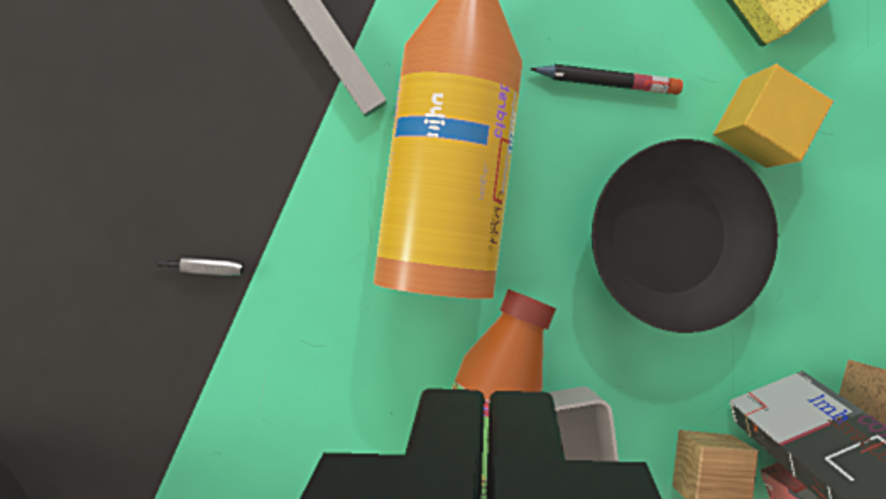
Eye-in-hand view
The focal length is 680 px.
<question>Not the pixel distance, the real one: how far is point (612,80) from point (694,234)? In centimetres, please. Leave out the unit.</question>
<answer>10.8</answer>
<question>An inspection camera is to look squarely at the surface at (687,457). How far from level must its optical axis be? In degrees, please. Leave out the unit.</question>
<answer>0</answer>
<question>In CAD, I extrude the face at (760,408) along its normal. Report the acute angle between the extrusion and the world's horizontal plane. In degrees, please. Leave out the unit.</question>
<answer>15</answer>
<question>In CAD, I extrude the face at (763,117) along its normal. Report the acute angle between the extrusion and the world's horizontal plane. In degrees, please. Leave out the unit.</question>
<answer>90</answer>
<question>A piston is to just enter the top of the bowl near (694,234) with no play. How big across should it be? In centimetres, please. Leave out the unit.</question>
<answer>11.1</answer>
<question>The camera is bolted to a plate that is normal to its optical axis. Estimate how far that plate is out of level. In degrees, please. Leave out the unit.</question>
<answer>3</answer>
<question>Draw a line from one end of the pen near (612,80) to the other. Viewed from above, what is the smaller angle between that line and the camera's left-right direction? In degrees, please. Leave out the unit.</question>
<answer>5</answer>
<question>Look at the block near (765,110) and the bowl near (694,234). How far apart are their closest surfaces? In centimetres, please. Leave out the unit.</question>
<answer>1.4</answer>
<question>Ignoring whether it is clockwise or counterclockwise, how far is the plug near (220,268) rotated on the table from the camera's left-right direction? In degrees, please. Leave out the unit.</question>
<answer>5</answer>
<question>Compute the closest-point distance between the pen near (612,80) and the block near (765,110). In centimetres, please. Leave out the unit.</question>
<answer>3.2</answer>
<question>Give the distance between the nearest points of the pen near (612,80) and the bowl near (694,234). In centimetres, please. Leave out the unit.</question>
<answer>3.8</answer>
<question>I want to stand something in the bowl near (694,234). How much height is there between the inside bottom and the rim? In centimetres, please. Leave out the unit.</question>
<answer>2.7</answer>
